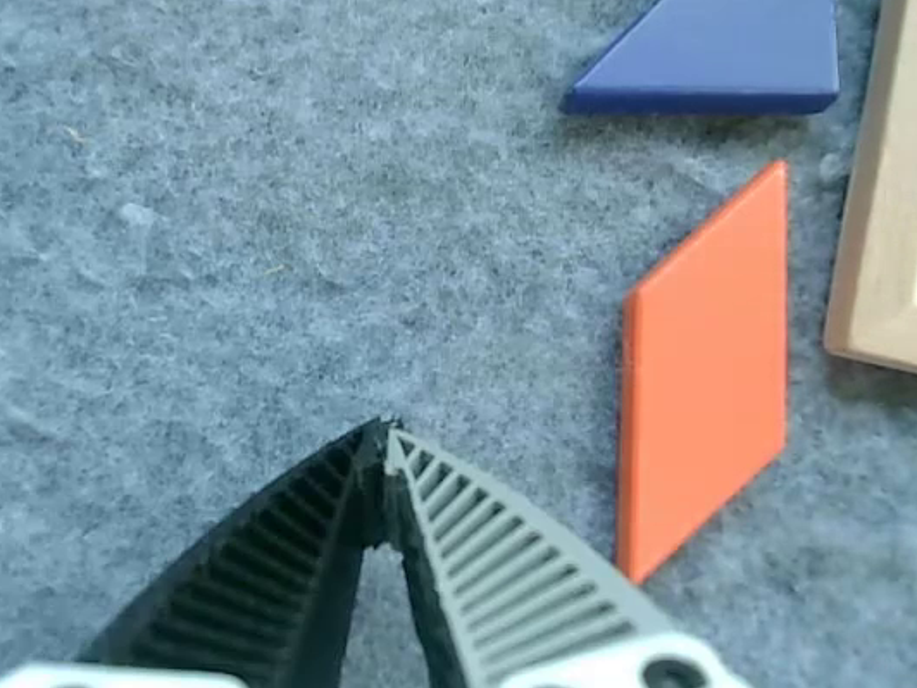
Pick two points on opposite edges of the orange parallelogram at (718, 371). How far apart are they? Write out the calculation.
True span ~ 2.6 cm
Opposite edges: (623, 371), (786, 371)
Span in pixels = 786 - 623 = 163 px
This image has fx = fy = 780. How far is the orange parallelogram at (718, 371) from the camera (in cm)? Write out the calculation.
Distance from the camera = focal length * true span / span in pixels = 780 * 2.6 / 163 = 12.4 cm
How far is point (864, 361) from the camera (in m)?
0.132
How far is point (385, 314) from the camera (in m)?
0.136
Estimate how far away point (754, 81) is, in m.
0.131
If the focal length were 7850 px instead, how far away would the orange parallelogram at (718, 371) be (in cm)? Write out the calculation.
Distance from the camera = focal length * true span / span in pixels = 7850 * 2.6 / 163 = 125.2 cm
